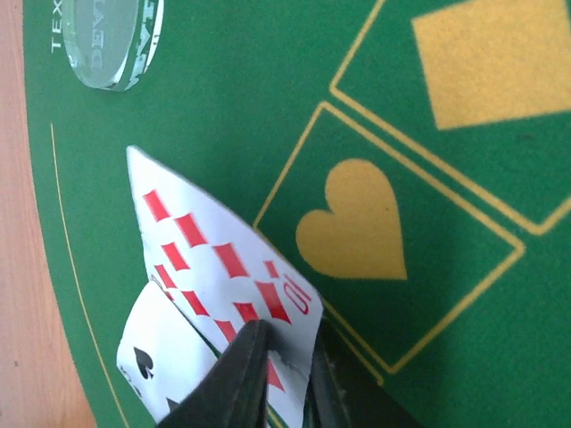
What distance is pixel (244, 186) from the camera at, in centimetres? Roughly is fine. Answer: 11 cm
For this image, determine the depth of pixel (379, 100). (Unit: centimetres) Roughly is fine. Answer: 8 cm
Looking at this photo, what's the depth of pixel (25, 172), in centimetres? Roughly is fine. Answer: 23 cm
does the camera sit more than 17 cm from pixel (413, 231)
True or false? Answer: false
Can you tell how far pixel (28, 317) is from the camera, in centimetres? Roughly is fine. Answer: 26 cm
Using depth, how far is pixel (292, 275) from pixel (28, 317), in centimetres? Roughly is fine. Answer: 25 cm
